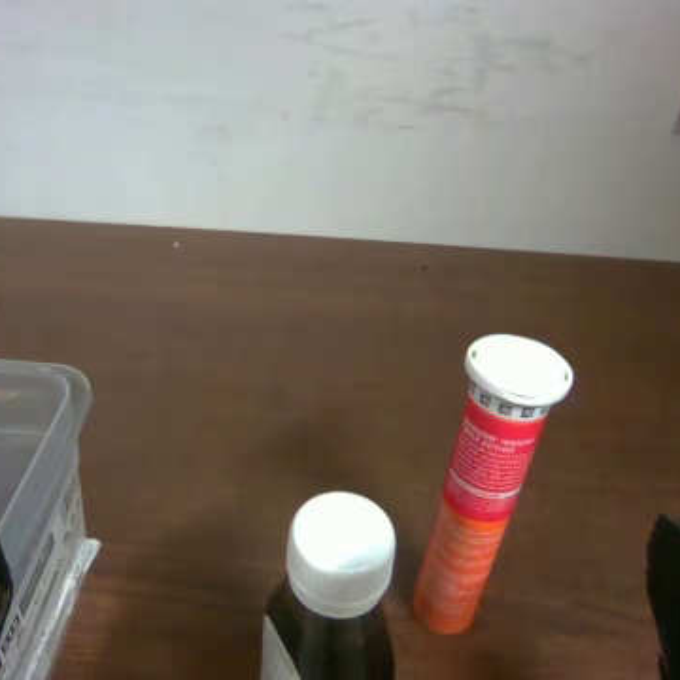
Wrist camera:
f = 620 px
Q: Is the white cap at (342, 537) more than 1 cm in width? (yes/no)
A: Yes.
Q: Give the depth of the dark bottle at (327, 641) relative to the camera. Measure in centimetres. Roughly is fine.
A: 17
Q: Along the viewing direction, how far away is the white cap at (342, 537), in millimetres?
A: 164
